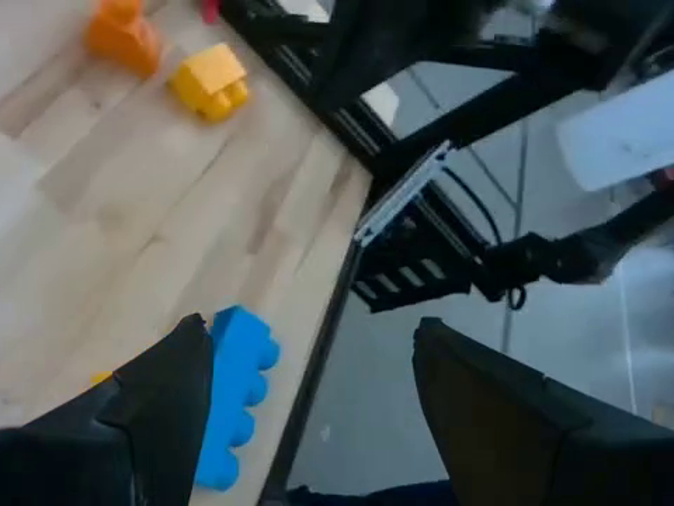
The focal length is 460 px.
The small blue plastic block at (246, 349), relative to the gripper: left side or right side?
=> Left
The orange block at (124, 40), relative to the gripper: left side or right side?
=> Left
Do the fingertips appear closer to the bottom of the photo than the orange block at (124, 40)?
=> Yes
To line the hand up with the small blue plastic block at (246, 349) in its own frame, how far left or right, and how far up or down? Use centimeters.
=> 3.2 cm to the left, 13.4 cm down
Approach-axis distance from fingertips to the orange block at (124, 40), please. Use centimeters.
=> Approx. 31.3 cm
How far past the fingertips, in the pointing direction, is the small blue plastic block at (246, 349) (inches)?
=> Approx. 8.5 in
